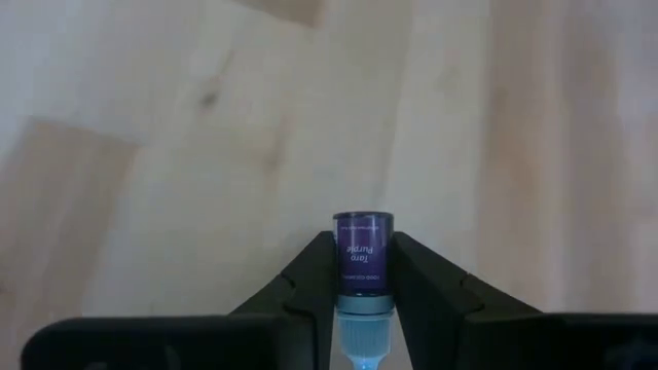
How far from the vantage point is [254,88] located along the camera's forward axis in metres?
0.139

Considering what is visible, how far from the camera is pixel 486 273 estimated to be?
13.8cm

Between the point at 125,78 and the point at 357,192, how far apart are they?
101 mm

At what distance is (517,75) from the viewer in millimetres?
172

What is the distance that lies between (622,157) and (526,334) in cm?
18.5

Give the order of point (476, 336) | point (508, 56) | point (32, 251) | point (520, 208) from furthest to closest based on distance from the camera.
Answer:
point (508, 56), point (520, 208), point (32, 251), point (476, 336)

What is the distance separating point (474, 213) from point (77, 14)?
0.182 metres

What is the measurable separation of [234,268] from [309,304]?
0.212 ft

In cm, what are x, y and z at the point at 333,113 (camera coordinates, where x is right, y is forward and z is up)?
(0.2, 14.4, 3.2)

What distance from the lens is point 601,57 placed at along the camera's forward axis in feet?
0.620

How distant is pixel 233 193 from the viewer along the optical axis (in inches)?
4.95

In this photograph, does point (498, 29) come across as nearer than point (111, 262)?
No

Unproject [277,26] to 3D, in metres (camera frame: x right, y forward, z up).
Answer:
(-0.024, 0.150, 0.073)

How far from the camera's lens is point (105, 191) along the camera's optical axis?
116mm

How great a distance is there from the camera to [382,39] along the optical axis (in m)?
0.160

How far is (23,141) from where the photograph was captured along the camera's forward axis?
0.115 meters

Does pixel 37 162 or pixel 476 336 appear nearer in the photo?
pixel 476 336

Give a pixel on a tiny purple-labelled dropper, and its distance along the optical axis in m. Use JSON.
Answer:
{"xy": [362, 256], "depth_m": 0.094}
